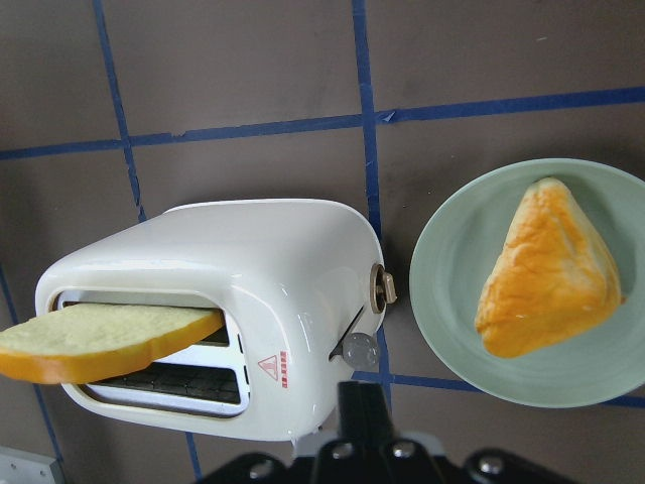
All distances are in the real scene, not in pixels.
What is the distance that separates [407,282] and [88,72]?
0.359 m

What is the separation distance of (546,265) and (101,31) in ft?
1.396

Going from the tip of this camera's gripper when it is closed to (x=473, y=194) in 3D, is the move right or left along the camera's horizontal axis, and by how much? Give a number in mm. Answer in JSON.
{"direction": "right", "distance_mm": 96}

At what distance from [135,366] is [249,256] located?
8.4 cm

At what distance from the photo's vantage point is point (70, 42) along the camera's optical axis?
439 mm

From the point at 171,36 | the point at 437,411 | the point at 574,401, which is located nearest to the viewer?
the point at 574,401

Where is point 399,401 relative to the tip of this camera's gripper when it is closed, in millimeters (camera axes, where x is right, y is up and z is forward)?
(56, -94, 282)

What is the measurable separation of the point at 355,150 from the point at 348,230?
0.242ft

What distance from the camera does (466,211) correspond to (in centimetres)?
35.3

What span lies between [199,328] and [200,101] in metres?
0.229

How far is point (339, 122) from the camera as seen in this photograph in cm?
37.8

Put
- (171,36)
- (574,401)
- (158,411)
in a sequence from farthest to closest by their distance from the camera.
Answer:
(171,36) → (574,401) → (158,411)

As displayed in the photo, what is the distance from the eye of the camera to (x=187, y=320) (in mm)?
269

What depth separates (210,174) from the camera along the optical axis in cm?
43.3

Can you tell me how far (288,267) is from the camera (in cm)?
27.1

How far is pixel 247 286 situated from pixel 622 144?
10.54 inches

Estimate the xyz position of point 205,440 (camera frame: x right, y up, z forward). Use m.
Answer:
(-0.145, -0.236, 0.545)

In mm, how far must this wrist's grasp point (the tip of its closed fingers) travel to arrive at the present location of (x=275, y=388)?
125

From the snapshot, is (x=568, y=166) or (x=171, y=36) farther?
(x=171, y=36)

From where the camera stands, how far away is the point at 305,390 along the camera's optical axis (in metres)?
0.268

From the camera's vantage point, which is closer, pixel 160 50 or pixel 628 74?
pixel 628 74

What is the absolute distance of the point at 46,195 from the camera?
20.14 inches

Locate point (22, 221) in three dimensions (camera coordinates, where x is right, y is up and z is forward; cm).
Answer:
(-35.5, 2.0, 53.9)

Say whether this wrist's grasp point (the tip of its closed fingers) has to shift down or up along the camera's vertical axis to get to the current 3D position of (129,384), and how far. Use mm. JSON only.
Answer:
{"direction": "down", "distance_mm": 46}

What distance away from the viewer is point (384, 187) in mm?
382

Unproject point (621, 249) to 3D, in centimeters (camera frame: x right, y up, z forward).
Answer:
(20.9, -0.8, 33.1)
